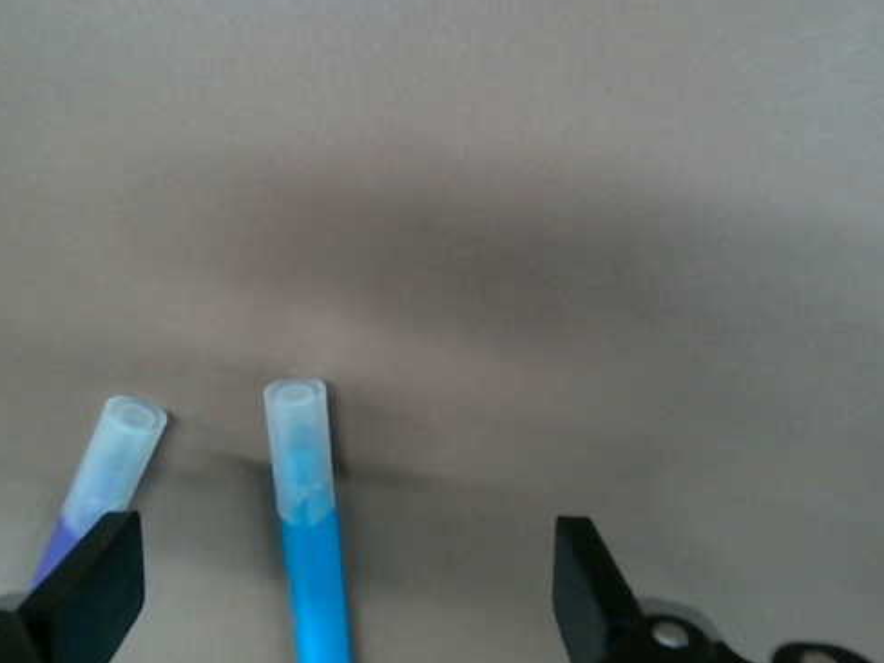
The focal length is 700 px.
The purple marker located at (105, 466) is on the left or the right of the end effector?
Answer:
Left.
